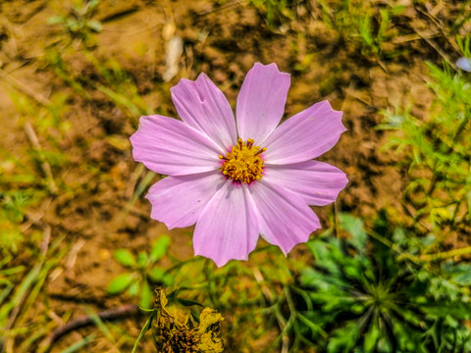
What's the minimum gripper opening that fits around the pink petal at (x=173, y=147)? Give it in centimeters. roughly 1.7 cm
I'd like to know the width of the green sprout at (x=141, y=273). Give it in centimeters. About 3.2 cm, judging by the image.
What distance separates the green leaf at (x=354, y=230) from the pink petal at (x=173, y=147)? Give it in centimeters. Just about 10.0 cm.
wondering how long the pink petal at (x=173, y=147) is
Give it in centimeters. About 3.0 cm, I think.
